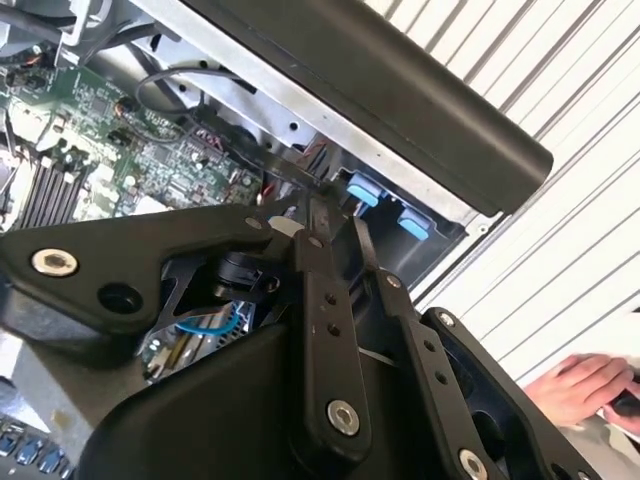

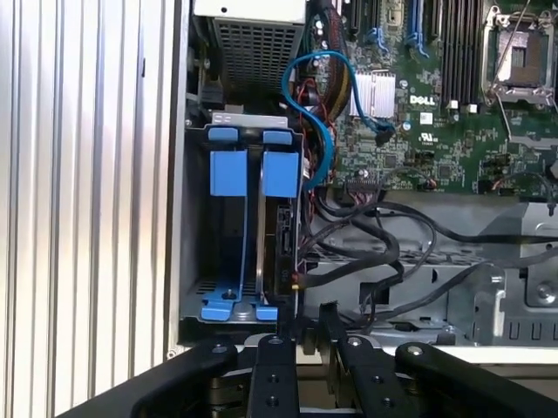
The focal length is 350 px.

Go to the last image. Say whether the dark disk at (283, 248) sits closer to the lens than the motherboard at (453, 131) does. Yes.
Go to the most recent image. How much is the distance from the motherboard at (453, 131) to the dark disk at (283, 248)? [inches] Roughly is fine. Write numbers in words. Ten inches.
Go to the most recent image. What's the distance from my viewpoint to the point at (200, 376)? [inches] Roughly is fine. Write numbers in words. Four inches.
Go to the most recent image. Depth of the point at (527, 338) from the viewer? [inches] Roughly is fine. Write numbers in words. Eleven inches.
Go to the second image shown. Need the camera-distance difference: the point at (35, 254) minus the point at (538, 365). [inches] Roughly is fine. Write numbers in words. Five inches.
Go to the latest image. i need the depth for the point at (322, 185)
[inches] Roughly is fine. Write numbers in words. Thirteen inches.
